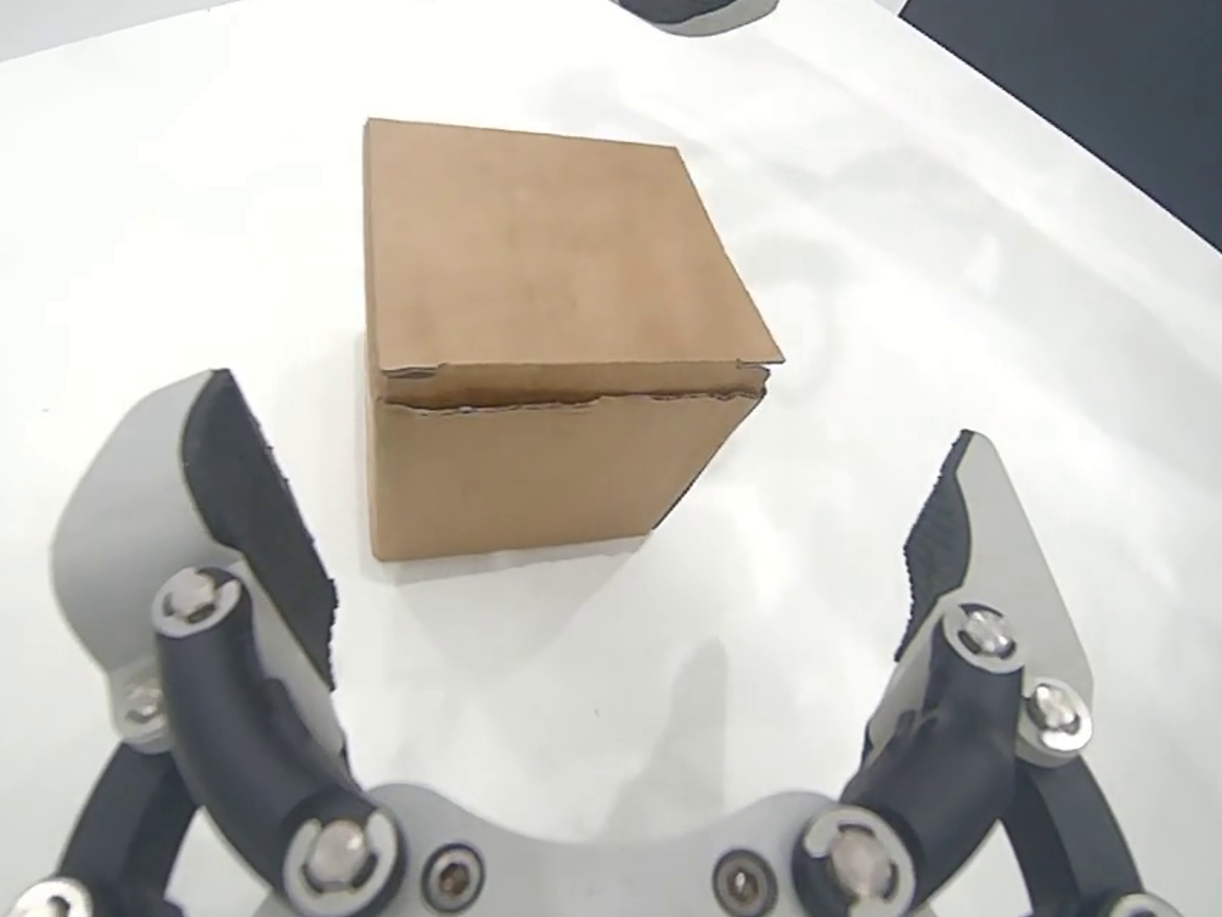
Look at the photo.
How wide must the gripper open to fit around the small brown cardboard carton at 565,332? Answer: Approximately 3.3in.
